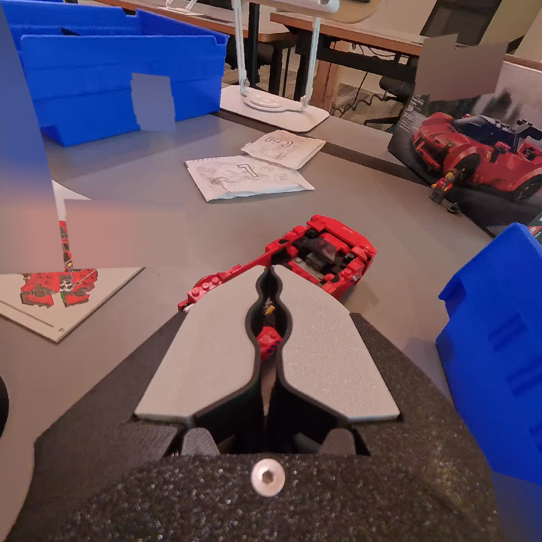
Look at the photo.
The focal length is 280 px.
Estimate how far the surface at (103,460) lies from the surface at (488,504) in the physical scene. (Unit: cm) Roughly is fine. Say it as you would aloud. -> seven centimetres
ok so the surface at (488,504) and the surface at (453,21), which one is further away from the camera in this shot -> the surface at (453,21)
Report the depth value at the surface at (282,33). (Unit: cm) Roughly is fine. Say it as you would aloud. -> one hundred sixty-three centimetres
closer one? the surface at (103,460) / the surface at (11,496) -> the surface at (103,460)
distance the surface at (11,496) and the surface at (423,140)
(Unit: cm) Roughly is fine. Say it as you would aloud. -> fifty-three centimetres
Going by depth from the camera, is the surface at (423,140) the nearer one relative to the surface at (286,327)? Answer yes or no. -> no
